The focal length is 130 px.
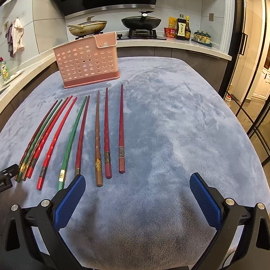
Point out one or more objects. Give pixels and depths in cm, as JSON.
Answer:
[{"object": "hob", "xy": [142, 34], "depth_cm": 81.4}]

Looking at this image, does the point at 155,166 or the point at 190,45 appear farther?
the point at 190,45

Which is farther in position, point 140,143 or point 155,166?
point 140,143

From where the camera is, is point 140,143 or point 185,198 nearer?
point 185,198

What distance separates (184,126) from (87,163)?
16.9cm

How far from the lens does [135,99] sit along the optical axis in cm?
27.1

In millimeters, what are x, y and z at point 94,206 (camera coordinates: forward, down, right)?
(133, 86, -49)

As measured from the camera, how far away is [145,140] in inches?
7.70

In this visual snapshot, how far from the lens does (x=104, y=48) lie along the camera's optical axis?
0.924 feet

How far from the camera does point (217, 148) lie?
0.178 meters

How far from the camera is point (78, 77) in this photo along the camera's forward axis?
1.087 ft

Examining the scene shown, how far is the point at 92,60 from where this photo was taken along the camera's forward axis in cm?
29.9

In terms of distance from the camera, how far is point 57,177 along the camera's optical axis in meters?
0.159

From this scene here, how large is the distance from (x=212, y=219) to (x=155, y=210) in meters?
0.079

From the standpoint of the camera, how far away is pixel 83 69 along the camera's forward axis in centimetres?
31.4

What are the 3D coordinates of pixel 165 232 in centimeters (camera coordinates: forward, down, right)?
(10.9, 10.7, 3.4)

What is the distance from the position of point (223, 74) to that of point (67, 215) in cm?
122.8

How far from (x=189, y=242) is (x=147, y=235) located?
49 mm
